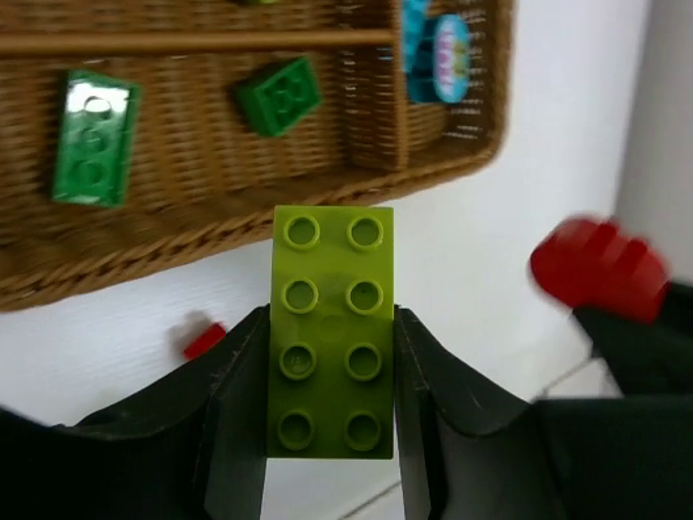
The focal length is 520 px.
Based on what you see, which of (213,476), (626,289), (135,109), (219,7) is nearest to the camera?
(213,476)

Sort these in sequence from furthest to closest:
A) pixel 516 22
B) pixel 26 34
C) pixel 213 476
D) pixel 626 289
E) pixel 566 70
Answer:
pixel 566 70 → pixel 516 22 → pixel 626 289 → pixel 26 34 → pixel 213 476

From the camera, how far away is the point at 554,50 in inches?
21.71

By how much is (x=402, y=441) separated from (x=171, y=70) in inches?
10.01

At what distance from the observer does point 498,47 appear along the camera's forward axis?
0.396 metres

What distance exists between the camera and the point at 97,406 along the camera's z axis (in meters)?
0.315

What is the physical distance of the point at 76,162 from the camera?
0.256m

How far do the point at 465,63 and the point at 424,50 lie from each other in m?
0.040

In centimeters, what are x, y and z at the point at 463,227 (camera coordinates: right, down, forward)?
(11.9, -3.3, 51.8)

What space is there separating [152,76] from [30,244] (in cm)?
10.9

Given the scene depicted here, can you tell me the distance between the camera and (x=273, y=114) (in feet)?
1.038

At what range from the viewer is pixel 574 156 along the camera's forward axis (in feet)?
2.089

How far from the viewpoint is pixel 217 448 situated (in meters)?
0.080

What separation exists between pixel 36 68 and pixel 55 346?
147 mm

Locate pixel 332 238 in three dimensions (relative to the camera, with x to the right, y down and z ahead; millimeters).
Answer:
(-4, -6, 137)

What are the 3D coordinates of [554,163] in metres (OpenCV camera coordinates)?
(0.249, -0.116, 0.608)

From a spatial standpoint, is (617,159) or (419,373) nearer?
(419,373)

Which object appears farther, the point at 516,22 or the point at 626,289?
the point at 516,22

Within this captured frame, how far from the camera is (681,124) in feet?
2.356

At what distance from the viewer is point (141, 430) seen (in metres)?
0.065

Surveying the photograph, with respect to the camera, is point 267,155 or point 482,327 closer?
point 267,155

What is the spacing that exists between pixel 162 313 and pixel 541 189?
45.7 centimetres

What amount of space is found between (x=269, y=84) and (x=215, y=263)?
4.74 inches
